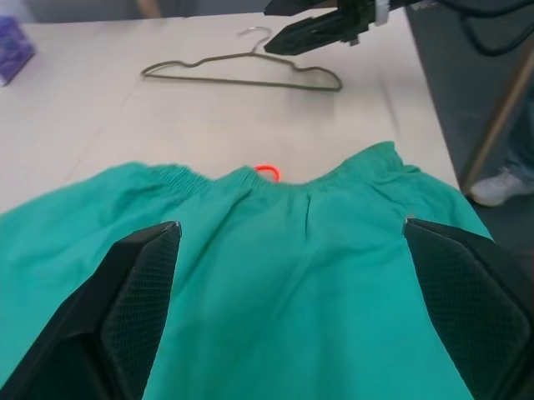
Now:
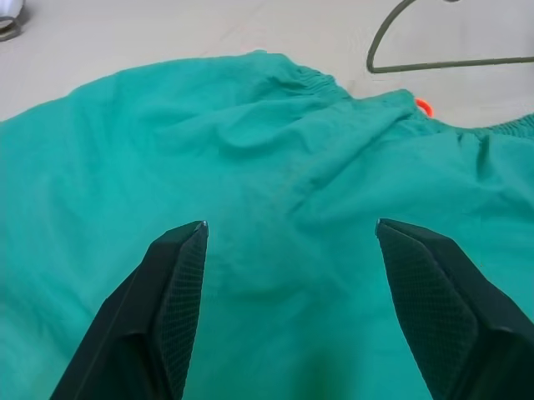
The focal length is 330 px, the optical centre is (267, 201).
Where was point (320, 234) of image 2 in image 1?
[188, 337]
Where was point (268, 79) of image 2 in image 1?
[125, 193]
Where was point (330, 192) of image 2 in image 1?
[190, 293]
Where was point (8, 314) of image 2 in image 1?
out of view
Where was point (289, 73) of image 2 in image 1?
[145, 179]
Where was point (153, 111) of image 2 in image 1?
[22, 258]
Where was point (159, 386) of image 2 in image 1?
on the gripper
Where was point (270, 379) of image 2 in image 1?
out of view
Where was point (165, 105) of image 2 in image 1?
[33, 248]
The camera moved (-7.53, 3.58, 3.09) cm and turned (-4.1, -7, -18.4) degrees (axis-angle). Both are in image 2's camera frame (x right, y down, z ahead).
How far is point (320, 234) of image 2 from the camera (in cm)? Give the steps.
Match in image 1: (188, 337)
Lens distortion: small
Without the rotation = (188, 337) rotated by (4.1, 7, 18.4) degrees = (197, 283)
Shift in x = 197 - 320 = -123 px
Pixels from centre = 197 - 267 = -70 px
Depth = (focal length · move right - pixels from centre · move ahead) / shift = (330 · (-7.53) - (-70) · 3.09) / (-123) = (-2484.9 - (-216.3)) / (-123) = -2268.6 / (-123) = 18.4 cm
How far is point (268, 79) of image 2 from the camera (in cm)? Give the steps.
Match in image 1: (125, 193)
Lens distortion: small
Without the rotation = (125, 193) rotated by (4.1, 7, 18.4) degrees = (182, 134)
Shift in x = 182 - 268 = -86 px
Pixels from centre = 182 - 267 = -85 px
Depth = (focal length · move right - pixels from centre · move ahead) / shift = (330 · (-7.53) - (-85) · 3.09) / (-86) = (-2484.9 - (-262.65)) / (-86) = -2222.25 / (-86) = 25.8 cm
